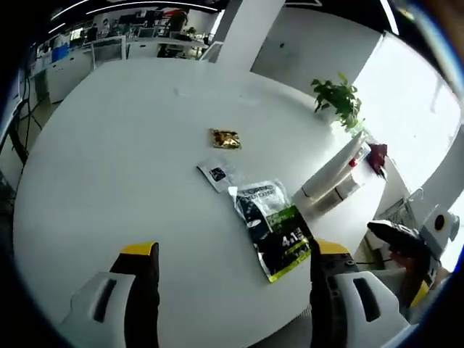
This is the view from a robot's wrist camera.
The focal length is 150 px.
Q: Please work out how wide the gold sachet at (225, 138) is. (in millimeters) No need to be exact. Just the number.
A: 63
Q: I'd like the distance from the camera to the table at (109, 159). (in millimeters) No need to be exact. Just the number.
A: 198
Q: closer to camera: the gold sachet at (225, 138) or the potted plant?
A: gold sachet
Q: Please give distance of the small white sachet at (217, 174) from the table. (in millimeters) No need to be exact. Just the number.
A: 199
